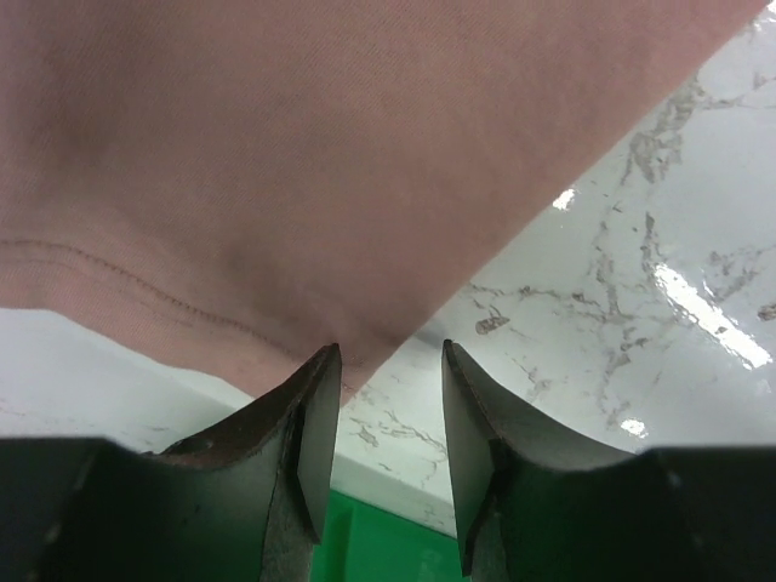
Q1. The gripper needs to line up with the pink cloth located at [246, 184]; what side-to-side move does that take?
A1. 0.04 m left, more or less.

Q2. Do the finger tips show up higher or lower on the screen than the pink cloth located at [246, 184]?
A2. The finger tips are lower in the 2D image.

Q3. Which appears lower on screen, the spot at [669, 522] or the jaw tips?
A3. The spot at [669, 522] is lower in the photo.

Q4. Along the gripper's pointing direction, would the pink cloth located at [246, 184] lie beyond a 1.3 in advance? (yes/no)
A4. no

